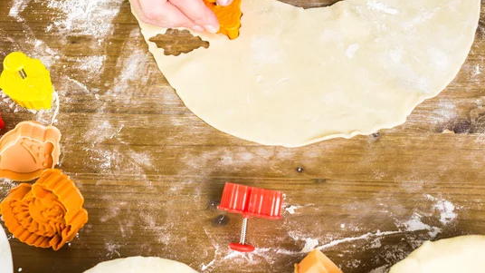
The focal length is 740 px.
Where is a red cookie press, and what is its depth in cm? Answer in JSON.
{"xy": [250, 208], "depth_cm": 61.6}
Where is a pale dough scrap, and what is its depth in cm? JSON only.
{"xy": [338, 52], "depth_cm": 70.0}
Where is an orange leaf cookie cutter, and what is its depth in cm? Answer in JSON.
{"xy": [224, 13], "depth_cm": 68.9}
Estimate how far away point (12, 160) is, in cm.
65.8
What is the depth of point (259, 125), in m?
0.671
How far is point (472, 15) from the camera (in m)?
0.711
